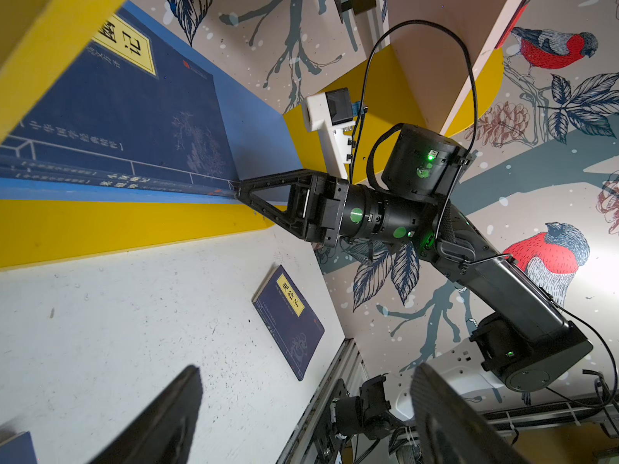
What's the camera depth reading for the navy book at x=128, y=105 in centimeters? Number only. 17.5
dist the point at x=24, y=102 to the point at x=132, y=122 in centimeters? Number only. 9.6
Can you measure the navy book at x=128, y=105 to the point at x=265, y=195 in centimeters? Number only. 15.3
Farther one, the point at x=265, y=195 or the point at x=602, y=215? point at x=602, y=215
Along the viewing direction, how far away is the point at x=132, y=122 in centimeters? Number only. 17.4
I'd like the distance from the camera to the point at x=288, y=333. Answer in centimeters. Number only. 53.6
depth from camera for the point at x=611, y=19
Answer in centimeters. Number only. 61.4
